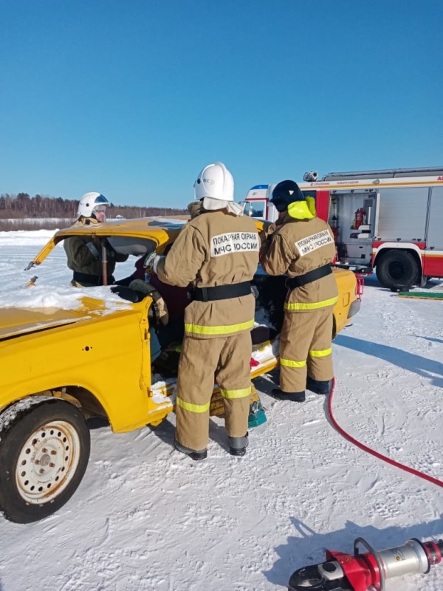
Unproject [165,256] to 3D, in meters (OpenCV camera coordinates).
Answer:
(-0.38, -0.27, 3.06)

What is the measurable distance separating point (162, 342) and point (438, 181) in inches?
363

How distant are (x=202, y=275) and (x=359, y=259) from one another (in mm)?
9545

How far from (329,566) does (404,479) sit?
4.15 ft

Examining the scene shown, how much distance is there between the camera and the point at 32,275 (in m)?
12.8

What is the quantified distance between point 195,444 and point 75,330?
1.23 meters

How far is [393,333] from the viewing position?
22.2 ft

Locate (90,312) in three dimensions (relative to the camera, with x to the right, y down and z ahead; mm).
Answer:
(-870, 115, 2959)

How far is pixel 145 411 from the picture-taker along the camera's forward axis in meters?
3.02

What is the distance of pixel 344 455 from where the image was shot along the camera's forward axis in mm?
3373

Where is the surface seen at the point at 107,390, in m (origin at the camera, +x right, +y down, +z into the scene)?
(-0.71, 0.59, 2.76)

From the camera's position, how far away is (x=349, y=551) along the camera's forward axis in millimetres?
2416

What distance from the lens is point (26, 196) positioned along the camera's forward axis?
7844cm

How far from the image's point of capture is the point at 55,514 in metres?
2.65

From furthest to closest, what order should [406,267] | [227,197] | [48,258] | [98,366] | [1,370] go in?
[48,258] → [406,267] → [227,197] → [98,366] → [1,370]

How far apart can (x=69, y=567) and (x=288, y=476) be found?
1.49 metres

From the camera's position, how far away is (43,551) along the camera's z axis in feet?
7.74

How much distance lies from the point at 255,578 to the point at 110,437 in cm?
168

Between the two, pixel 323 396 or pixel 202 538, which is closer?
pixel 202 538

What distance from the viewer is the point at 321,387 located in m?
4.50

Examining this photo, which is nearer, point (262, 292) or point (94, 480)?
point (94, 480)

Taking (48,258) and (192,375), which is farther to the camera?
(48,258)

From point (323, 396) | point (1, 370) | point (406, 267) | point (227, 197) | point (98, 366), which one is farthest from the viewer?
point (406, 267)
